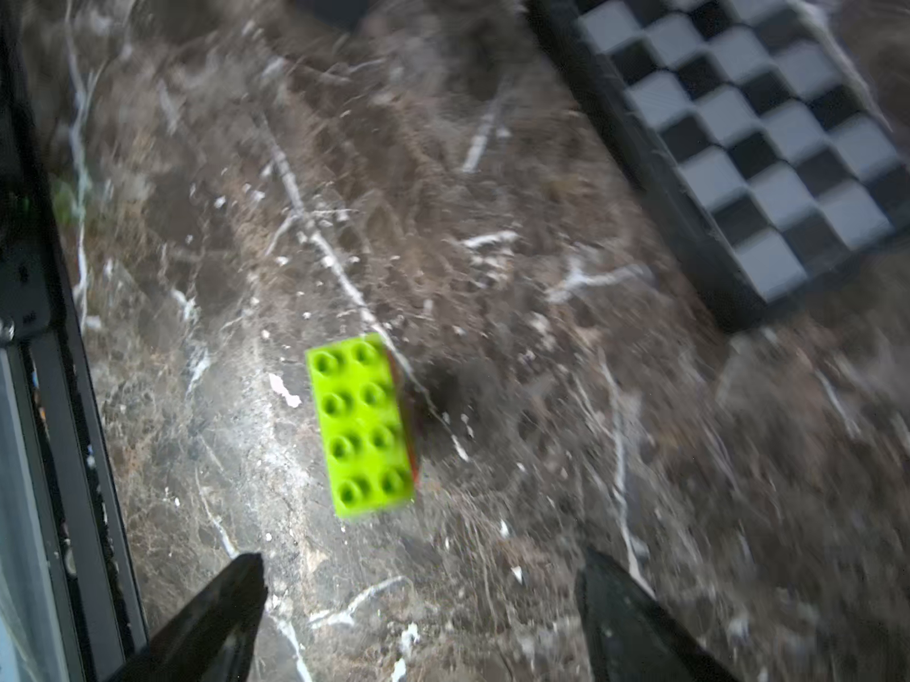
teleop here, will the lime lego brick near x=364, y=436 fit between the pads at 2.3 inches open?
yes
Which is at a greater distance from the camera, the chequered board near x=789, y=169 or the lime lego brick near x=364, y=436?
the chequered board
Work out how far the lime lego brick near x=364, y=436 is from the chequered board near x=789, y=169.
12.7 inches
